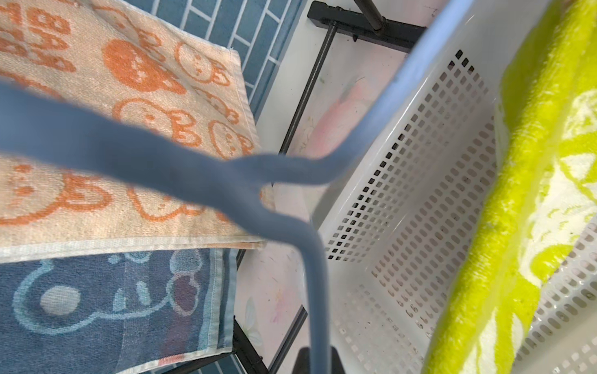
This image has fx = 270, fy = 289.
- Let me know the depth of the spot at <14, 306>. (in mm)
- 235 mm
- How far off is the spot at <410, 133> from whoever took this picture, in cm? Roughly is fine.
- 26 cm
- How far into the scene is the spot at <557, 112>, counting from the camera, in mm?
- 123 mm
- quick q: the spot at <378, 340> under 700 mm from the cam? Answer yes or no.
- Yes
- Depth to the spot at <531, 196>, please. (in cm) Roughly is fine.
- 13 cm
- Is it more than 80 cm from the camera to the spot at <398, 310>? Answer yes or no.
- No
